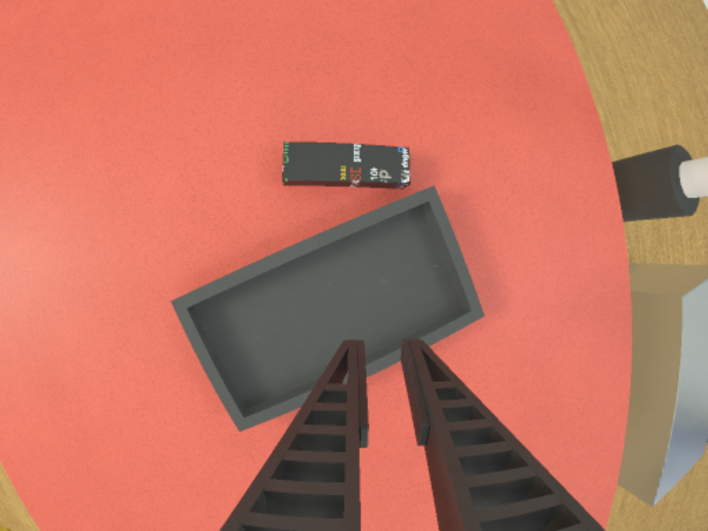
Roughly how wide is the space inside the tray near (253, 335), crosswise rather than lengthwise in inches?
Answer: 3.1
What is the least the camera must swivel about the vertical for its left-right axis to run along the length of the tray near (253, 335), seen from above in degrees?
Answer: 24
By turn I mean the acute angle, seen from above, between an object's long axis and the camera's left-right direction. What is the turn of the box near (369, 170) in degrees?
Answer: 0
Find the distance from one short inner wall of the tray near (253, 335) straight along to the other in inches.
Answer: 6.6
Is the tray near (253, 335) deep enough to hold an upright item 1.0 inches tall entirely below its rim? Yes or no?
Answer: no
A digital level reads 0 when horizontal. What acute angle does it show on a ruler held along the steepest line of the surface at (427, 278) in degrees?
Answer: 0
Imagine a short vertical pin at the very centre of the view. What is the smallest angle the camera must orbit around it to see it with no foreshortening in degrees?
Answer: 81
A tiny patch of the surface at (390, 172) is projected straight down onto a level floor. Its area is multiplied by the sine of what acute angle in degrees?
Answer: 90
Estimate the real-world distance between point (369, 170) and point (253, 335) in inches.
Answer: 5.1
